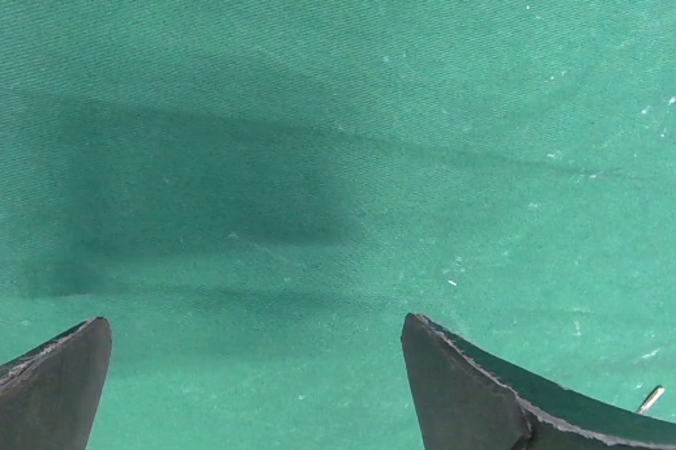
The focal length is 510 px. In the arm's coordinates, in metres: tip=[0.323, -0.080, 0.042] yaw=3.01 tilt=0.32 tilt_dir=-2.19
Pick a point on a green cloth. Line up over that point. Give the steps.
Green cloth: at (248, 142)
Spot straight below the gripper: (247, 270)
Offset right in the image ≈ 0.001 m
Offset up in the image ≈ 0.045 m
Image right, in the arm's axes = (cos(yaw), sin(yaw)) = (cos(3.01), sin(3.01)) = (-0.991, 0.131)
Image up, in the arm's axes = (-sin(yaw), cos(yaw)) = (-0.131, -0.991)
Move = offset right × image right + offset up × image up = 0.001 × (-0.991, 0.131) + 0.045 × (-0.131, -0.991) = (-0.007, -0.044) m
New position = tip + move = (0.323, -0.080) + (-0.007, -0.044) = (0.316, -0.124) m
Distance to move = √((-0.007)² + (-0.044)²) = 0.045 m
Already lined up (within 0.02 m)? 0.045 ≥ 0.02, so no
